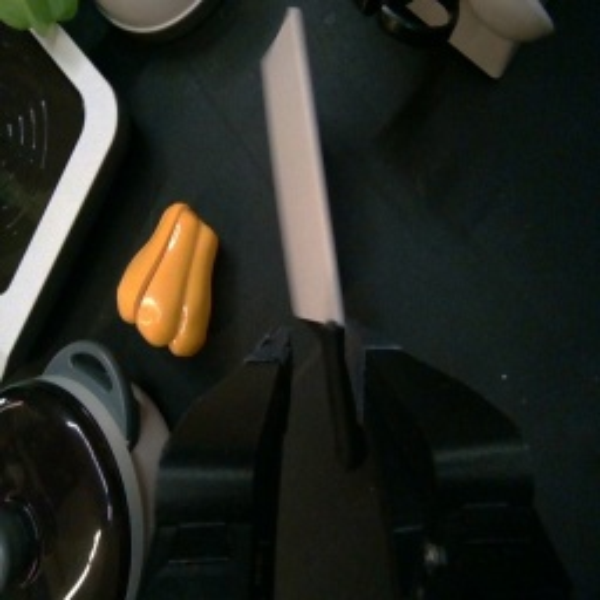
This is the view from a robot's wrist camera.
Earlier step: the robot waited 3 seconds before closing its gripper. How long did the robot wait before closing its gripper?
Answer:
It waited 3 seconds.
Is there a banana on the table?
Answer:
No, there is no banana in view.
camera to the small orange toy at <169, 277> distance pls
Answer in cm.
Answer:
18.4cm
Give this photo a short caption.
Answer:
Gripper holding a knife over a dark tabletop
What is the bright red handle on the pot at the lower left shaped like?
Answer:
It's grey, a loop shape.
